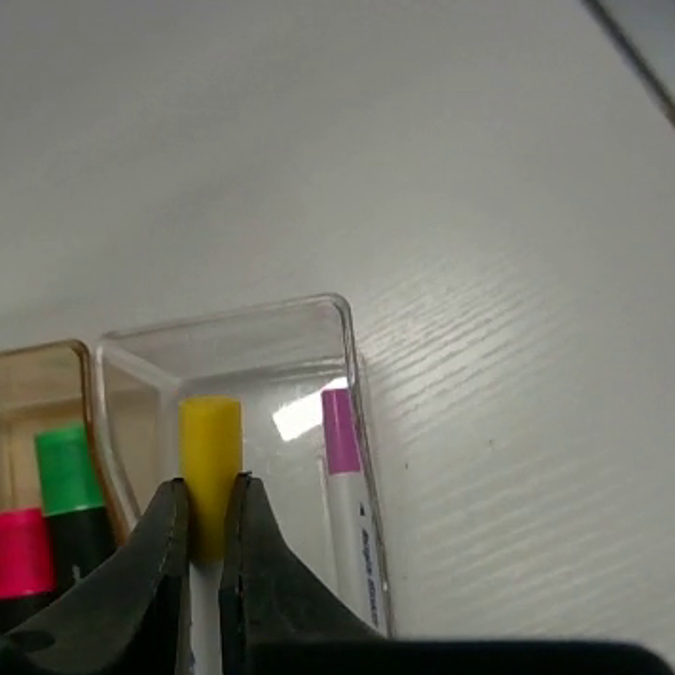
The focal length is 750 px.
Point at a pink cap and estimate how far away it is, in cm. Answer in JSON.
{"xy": [18, 537], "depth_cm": 28.2}
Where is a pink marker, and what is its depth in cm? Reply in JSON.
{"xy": [355, 537], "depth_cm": 25.8}
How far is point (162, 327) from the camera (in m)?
0.297
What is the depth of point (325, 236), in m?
0.287
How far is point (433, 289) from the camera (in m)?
0.273
